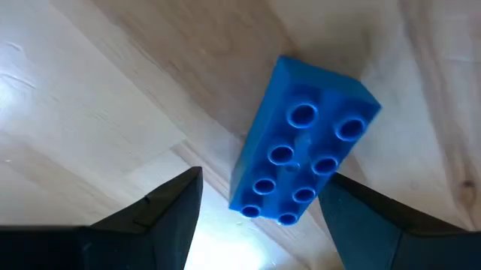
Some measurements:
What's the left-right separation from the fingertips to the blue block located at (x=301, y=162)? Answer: The arm's lateral step to align the jaws with the blue block located at (x=301, y=162) is 0.011 meters to the right.
